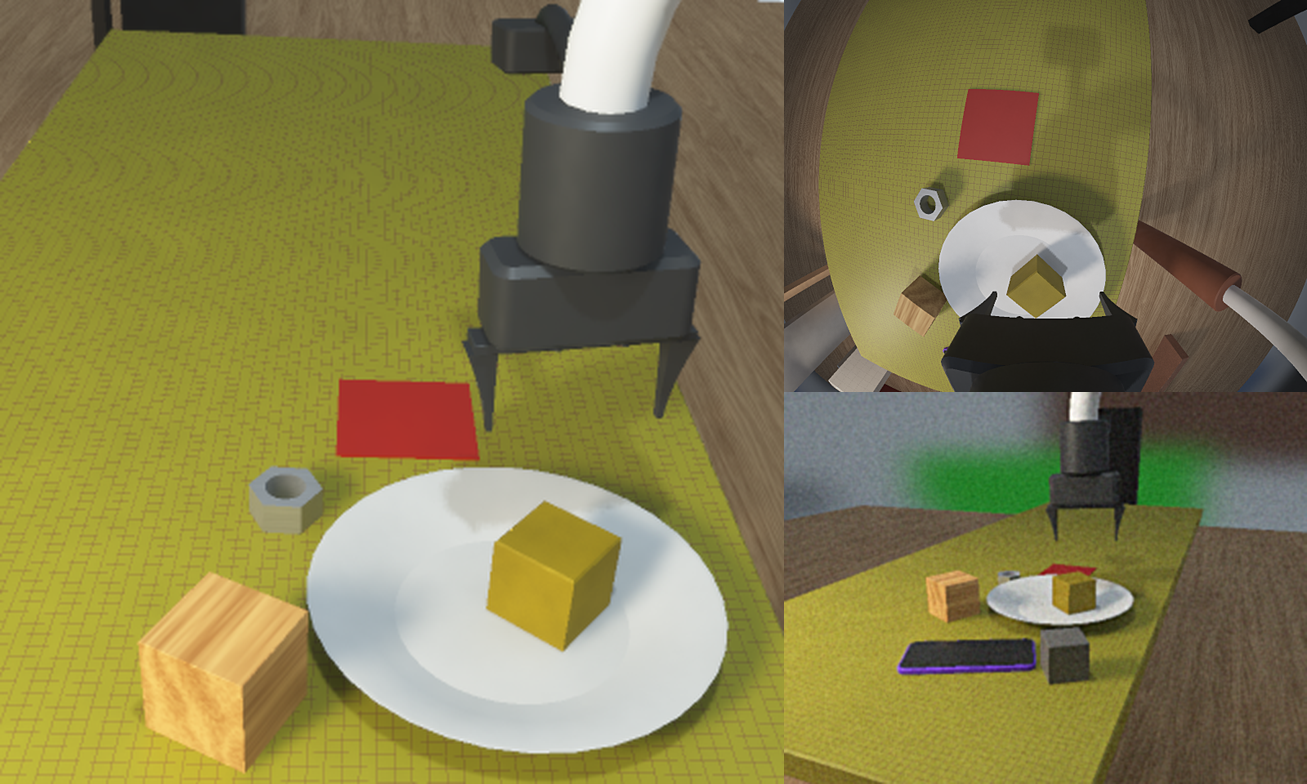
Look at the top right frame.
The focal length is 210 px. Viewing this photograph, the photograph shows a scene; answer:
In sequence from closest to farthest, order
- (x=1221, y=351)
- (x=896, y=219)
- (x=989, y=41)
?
(x=989, y=41)
(x=896, y=219)
(x=1221, y=351)

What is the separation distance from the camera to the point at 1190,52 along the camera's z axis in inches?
33.79

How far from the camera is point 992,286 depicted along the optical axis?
10.55 inches

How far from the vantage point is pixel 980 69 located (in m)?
0.24

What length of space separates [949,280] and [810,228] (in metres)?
1.90

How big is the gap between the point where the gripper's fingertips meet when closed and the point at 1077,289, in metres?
0.12

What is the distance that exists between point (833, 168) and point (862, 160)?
9.6cm

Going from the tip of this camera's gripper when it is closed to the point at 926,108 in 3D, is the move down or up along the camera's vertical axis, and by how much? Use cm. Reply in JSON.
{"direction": "up", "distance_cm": 20.6}

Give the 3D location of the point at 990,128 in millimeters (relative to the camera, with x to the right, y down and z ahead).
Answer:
(-67, -84, 245)

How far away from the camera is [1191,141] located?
0.93 m

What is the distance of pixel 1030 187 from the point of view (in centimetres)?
25.8

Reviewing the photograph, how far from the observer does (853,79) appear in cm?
22.4

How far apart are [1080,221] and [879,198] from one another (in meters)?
0.30

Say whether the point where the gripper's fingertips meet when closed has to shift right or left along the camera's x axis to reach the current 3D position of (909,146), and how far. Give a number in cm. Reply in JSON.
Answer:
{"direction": "left", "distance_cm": 19.1}

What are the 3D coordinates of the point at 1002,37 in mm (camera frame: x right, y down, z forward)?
(-60, -223, 231)

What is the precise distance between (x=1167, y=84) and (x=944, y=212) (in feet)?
3.89

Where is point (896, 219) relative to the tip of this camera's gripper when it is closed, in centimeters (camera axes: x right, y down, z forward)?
(-22.3, -5.1, 9.0)

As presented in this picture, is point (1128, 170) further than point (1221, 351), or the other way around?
point (1221, 351)

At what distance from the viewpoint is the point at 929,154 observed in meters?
0.25

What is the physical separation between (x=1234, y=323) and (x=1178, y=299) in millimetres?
1055

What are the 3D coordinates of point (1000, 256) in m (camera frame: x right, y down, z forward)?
(-0.059, 0.079, 0.263)

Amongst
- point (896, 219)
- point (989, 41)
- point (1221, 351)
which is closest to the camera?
point (989, 41)

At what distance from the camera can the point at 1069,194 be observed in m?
0.26

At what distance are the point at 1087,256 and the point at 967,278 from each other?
164 millimetres

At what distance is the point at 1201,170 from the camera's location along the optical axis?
0.94m

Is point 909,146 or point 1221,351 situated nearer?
point 909,146

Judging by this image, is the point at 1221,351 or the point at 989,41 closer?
the point at 989,41
